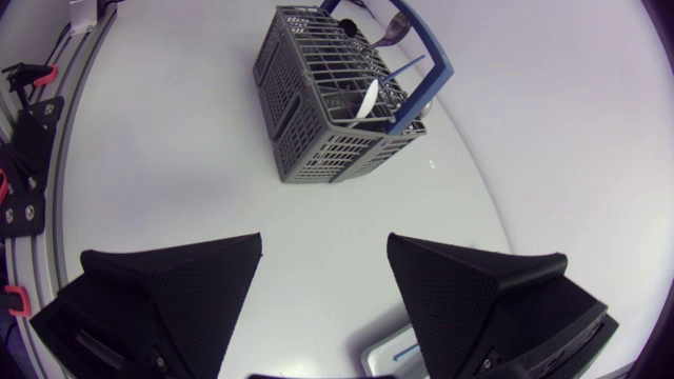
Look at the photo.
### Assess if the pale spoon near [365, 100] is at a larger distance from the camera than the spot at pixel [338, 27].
no

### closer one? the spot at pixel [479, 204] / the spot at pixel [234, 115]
the spot at pixel [234, 115]

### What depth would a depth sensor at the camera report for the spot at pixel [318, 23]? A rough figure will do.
271 mm

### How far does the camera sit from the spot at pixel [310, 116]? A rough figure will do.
217 mm

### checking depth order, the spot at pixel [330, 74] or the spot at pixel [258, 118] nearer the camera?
the spot at pixel [330, 74]

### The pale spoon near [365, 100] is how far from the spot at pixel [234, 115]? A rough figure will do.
177 mm

